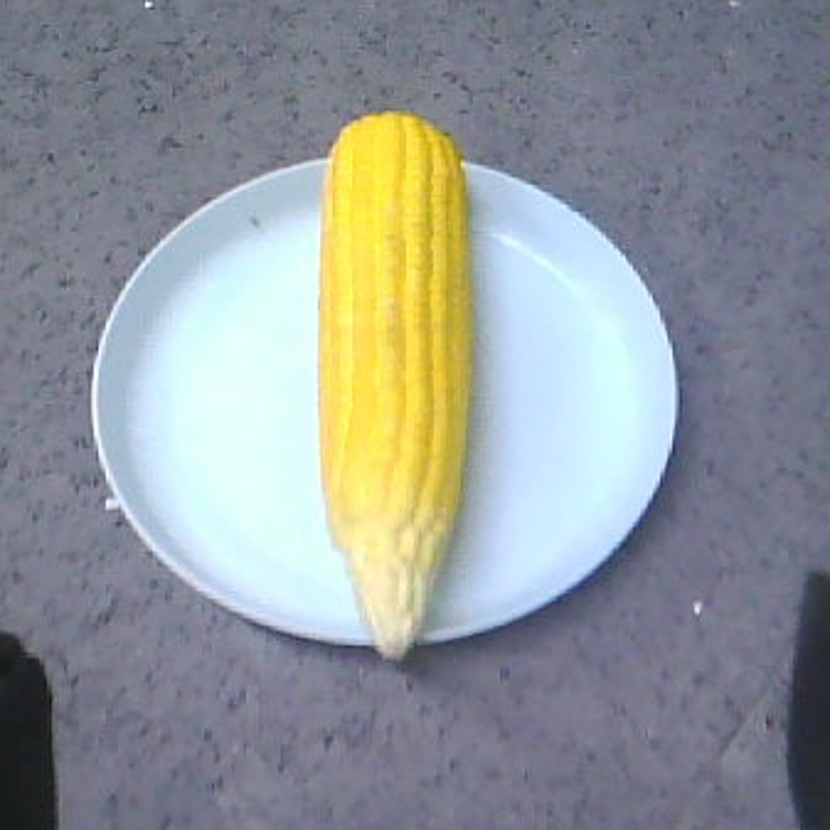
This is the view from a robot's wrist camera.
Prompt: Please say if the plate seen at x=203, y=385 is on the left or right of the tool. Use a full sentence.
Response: The side of the gripper that the plate seen at x=203, y=385 is on is the left.

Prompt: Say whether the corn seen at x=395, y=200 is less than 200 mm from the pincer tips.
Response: No

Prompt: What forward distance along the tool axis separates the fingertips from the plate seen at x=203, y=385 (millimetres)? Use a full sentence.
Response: Looking down the gripper's axis, the fingertips are behind the plate seen at x=203, y=385 by 275 mm.

